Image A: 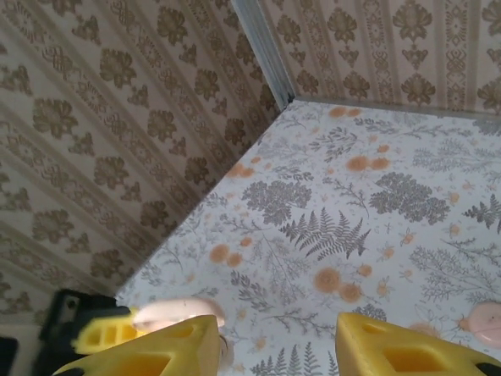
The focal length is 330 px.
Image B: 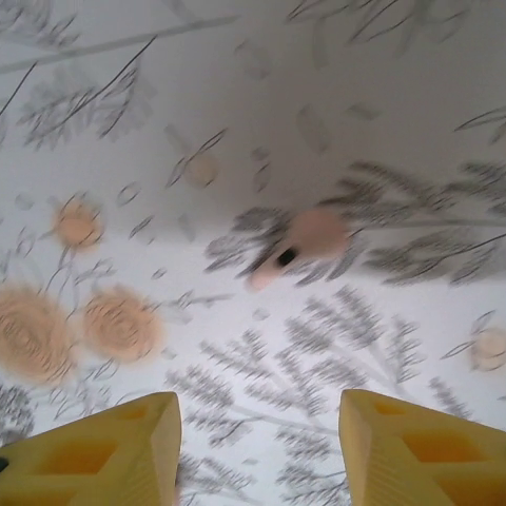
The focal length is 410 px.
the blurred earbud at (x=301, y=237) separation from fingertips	5 cm
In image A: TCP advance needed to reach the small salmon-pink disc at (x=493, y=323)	19 cm
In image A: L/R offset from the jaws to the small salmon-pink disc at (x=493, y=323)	24 cm to the right
